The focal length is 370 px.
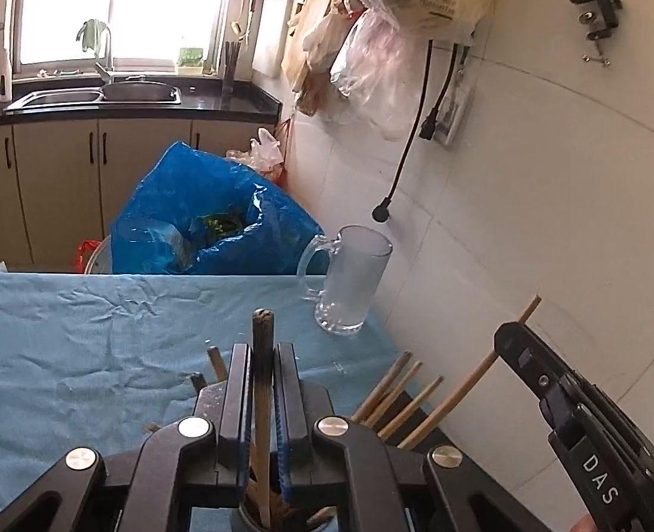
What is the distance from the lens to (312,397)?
94mm

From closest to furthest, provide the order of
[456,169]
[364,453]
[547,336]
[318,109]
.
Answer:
[364,453], [547,336], [456,169], [318,109]

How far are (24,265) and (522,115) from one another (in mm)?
1862

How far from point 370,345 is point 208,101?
1.278 meters

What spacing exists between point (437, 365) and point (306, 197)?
27.64 inches

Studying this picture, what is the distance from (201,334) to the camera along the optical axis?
481 mm

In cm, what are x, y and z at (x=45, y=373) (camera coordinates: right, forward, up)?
(-33.6, 33.7, -13.7)

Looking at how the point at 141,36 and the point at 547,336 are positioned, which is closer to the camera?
the point at 547,336

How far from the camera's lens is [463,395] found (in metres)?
0.187

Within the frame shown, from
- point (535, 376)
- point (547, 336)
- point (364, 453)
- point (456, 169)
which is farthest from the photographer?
point (456, 169)

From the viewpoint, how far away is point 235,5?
145.4 cm

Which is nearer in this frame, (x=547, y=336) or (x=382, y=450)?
(x=382, y=450)

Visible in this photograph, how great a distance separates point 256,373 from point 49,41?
83.86 inches

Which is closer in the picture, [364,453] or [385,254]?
[364,453]

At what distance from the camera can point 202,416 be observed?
0.083m

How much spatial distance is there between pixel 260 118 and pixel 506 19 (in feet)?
3.610

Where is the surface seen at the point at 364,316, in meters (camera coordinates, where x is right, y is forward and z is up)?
(0.061, 0.575, -0.079)

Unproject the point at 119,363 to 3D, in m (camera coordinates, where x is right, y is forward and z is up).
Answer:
(-0.254, 0.395, -0.125)

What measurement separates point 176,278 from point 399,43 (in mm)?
586

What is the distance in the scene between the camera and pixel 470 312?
0.572 metres

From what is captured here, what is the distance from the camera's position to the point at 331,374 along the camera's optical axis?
1.609 feet

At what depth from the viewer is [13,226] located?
114.2 cm

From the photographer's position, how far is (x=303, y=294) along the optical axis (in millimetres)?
610
